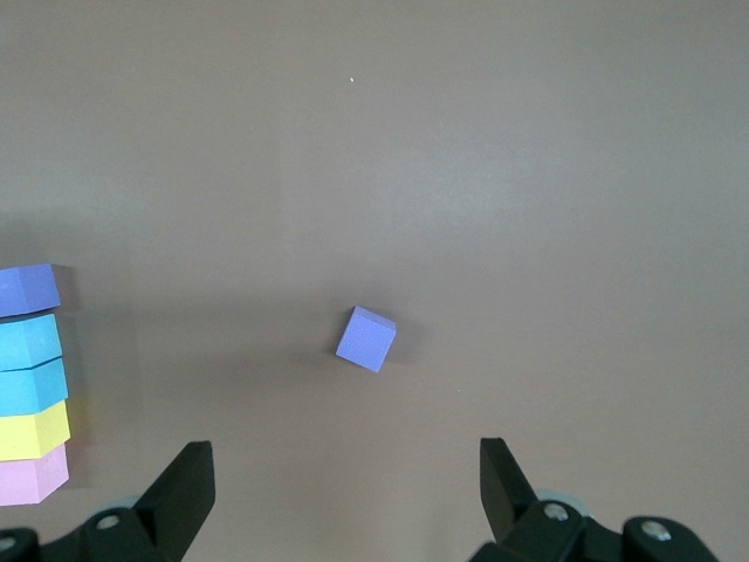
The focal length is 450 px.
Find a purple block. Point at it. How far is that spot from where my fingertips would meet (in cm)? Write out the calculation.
Where the fingertips would meet: pixel (347, 447), depth ≈ 16.4 cm
Purple block: pixel (368, 338), depth ≈ 58.1 cm
Forward = object depth - fingertip depth = 58.1 - 16.4 = 41.7 cm
Right of the fingertips ≈ -0.1 cm
Down from the fingertips ≈ 1.2 cm
Distance = √(forward² + right² + down²) = √(41.7² + (-0.1)² + 1.2²) = 41.7 cm
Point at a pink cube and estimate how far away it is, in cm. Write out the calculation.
Location: (27, 480)
Edges: (28, 460), (40, 502)
Size in the image = √((40 - 28)² + (502 - 460)²) = 44 px
Real size ≈ 6.0 cm
Distance = focal length × real size / size in the image = 450 × 6.0 / 44 = 61.4 cm
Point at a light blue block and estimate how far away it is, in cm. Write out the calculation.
Location: (29, 391)
Edges: (27, 369), (37, 412)
Size in the image = √((37 - 27)² + (412 - 369)²) = 44 px
Real size ≈ 5.9 cm
Distance = focal length × real size / size in the image = 450 × 5.9 / 44 = 60.3 cm
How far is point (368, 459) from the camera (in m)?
0.66
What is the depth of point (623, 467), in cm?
66.0
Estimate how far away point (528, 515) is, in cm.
10.6
